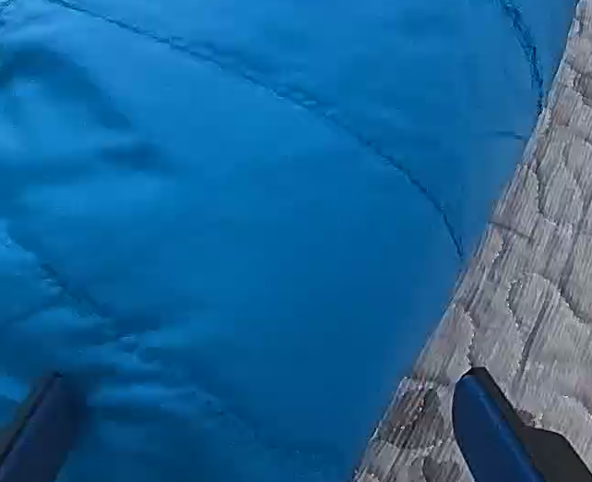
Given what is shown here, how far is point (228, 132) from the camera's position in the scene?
0.13m

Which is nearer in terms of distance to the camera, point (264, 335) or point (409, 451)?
point (264, 335)

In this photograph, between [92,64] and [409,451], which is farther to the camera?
[409,451]

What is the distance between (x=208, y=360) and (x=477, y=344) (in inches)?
4.24

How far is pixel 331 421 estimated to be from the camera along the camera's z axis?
12.1 centimetres

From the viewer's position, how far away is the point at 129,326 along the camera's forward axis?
0.12 m

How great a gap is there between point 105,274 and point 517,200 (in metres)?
0.16

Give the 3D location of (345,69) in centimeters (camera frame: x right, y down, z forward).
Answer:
(1.2, -4.1, 13.2)

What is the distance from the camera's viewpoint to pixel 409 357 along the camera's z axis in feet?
0.45

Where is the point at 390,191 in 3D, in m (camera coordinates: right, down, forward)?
(0.022, -0.011, 0.129)

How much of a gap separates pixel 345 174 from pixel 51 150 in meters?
0.07

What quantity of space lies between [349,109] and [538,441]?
3.28 inches

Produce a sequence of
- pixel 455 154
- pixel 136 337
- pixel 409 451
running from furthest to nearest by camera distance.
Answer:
1. pixel 409 451
2. pixel 455 154
3. pixel 136 337

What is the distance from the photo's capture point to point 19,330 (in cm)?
12.0

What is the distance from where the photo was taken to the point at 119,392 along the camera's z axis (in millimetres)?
114

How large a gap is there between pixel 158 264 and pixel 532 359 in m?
0.13

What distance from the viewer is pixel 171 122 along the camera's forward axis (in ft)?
0.42

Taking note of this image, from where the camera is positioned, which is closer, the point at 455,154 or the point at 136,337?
the point at 136,337

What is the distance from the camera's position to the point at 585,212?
0.647 feet

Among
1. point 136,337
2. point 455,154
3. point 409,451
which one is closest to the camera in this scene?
point 136,337

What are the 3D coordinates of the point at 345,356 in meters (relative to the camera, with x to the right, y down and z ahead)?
(0.011, 0.025, 0.122)

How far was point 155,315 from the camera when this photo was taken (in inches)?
4.57

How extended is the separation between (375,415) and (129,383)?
59mm
